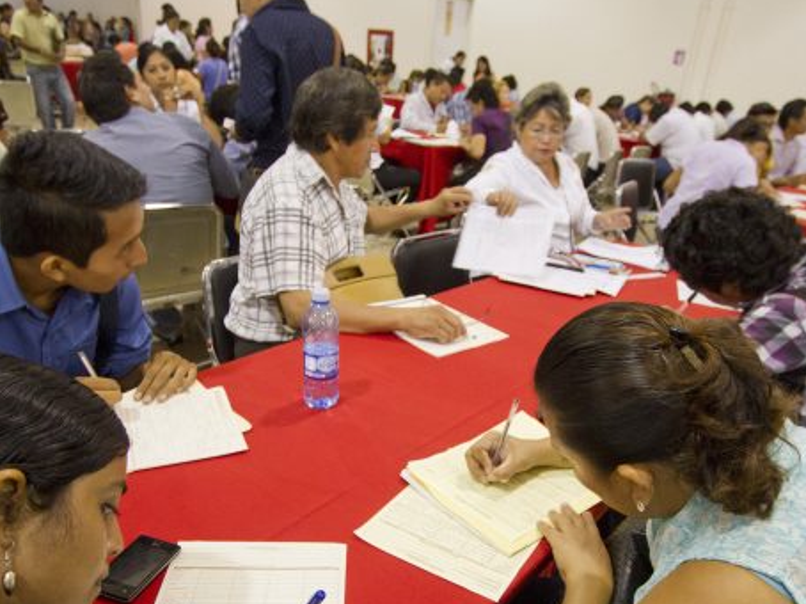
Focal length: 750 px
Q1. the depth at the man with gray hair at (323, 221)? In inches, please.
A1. The man with gray hair at (323, 221) sits about 67.9 in away.

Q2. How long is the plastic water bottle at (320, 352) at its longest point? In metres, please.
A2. Best guess, 0.211 m.

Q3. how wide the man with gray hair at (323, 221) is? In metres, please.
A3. Probably around 0.482 m.

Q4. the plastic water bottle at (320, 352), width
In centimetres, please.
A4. Close to 6.5 cm.

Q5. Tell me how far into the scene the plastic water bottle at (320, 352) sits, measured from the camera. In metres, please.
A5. Its depth is about 1.255 m.

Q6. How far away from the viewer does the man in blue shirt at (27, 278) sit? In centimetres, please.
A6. Estimated at 123.8 cm.

